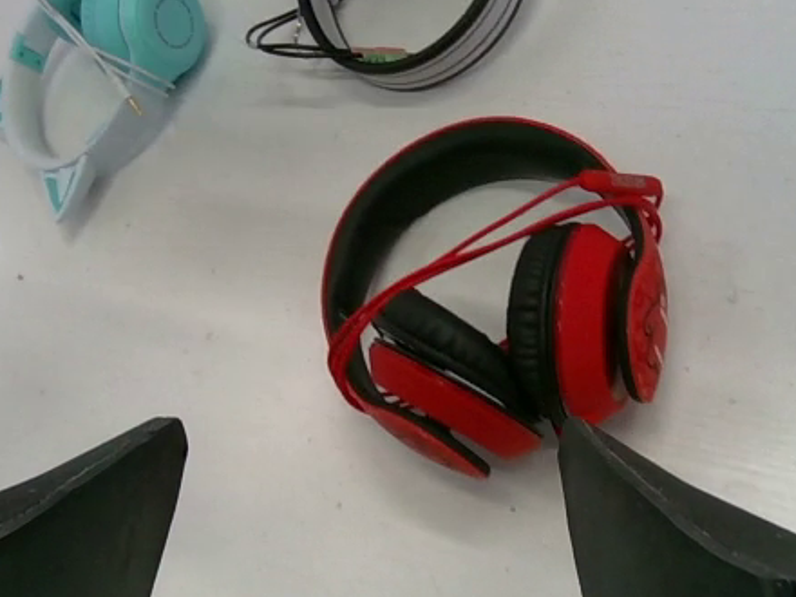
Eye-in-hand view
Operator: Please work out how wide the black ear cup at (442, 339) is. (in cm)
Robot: 2.1 centimetres
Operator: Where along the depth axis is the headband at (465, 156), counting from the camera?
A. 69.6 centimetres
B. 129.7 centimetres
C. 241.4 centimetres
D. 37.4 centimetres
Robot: D.
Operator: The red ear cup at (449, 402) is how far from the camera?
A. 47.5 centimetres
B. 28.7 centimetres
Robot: B.
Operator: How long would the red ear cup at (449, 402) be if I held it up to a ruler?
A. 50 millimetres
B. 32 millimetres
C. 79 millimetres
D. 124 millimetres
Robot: C.
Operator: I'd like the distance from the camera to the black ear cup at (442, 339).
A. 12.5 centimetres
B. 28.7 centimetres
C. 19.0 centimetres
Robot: B.
